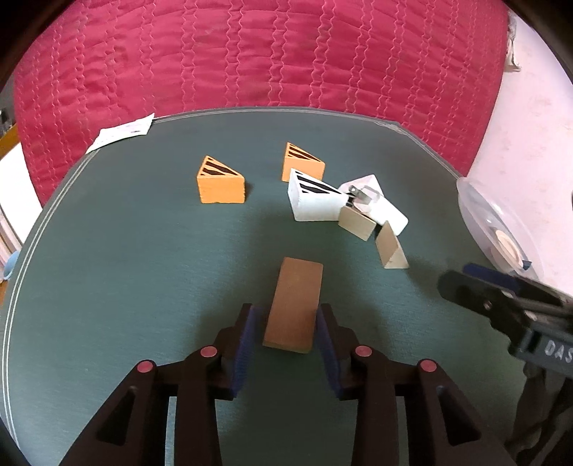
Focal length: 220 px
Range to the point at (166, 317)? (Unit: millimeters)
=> 122
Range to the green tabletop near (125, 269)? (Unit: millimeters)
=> 139
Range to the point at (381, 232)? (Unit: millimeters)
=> 174
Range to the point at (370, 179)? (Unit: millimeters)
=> 203
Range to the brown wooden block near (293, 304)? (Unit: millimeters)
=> 125
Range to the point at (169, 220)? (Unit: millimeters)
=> 175
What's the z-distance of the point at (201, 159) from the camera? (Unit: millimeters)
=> 246
